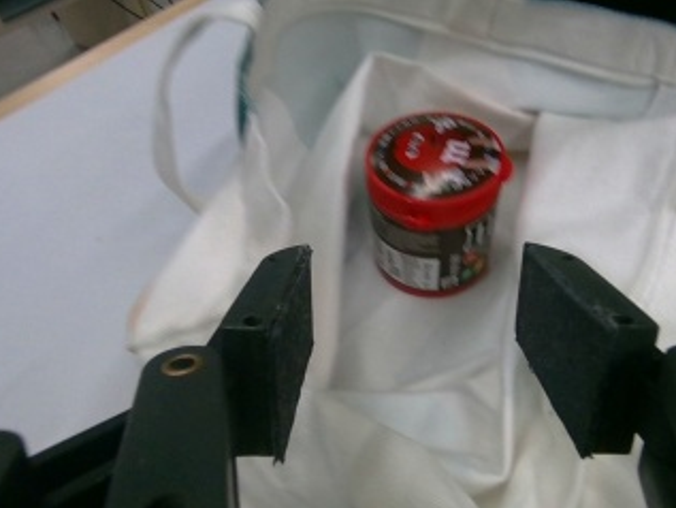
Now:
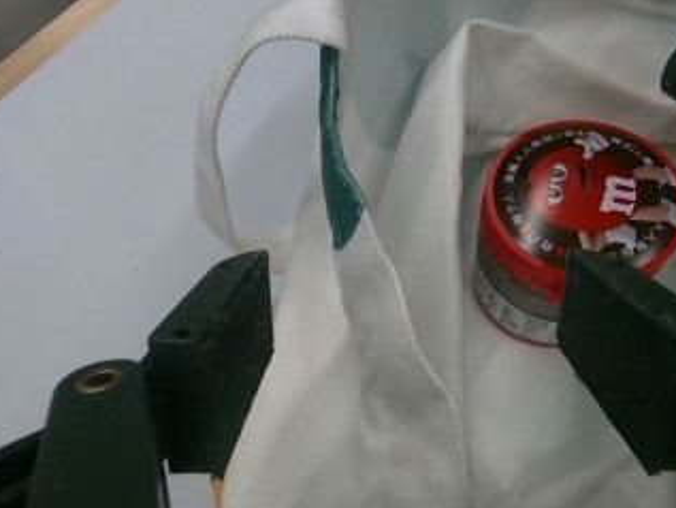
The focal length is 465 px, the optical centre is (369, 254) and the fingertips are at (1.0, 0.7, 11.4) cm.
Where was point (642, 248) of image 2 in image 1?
[469, 185]
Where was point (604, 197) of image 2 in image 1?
[444, 152]
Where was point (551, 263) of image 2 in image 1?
[403, 193]
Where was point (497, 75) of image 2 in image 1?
[399, 95]
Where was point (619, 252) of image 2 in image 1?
[451, 186]
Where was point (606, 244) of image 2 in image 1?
[443, 181]
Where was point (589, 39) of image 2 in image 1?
[463, 70]
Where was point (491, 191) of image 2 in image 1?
[369, 151]
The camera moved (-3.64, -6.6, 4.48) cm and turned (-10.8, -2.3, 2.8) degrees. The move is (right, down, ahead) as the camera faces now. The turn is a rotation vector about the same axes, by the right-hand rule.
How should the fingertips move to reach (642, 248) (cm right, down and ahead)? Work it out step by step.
Same point in image 1: (469, 185)
Lens distortion: small
With the camera's turn undone = (469, 185) rotated by (10.8, 2.3, -2.8) degrees = (488, 85)
Parallax in y = 85 - 248 = -163 px
Pixels from centre = 85 - 254 = -169 px
Depth = (focal length * move down - pixels from centre * move ahead) / parallax = (465 * (-6.6) - (-169) * 4.48) / (-163) = (-3069 - (-757.12)) / (-163) = -2311.88 / (-163) = 14.2 cm
Right of the camera = (x - centre x) * depth / focal length = (642 - 369) * 14.2 / 465 = 8.3 cm
Down from the camera = (y - centre y) * depth / focal length = (248 - 254) * 14.2 / 465 = -0.2 cm
From the fingertips = (right, down, depth) - fingertips = (8.3, -0.2, 14.2) - (1.0, 0.7, 11.4) = (7.3, -0.9, 2.8) cm
Would the fingertips close on that exact spot? no
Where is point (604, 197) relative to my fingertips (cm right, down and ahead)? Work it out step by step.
Same point in image 1: (444, 152)
Lens distortion: small
With the camera's turn undone = (444, 152) rotated by (10.8, 2.3, -2.8) degrees = (461, 49)
Parallax in y = 49 - 197 = -148 px
Pixels from centre = 49 - 254 = -205 px
Depth = (focal length * move down - pixels from centre * move ahead) / parallax = (465 * (-6.6) - (-205) * 4.48) / (-148) = (-3069 - (-918.4)) / (-148) = -2150.6 / (-148) = 14.5 cm
Right of the camera = (x - centre x) * depth / focal length = (604 - 369) * 14.5 / 465 = 7.3 cm
Down from the camera = (y - centre y) * depth / focal length = (197 - 254) * 14.5 / 465 = -1.8 cm
From the fingertips = (right, down, depth) - fingertips = (7.3, -1.8, 14.5) - (1.0, 0.7, 11.4) = (6.3, -2.5, 3.1) cm
Would the fingertips close on that exact spot? no
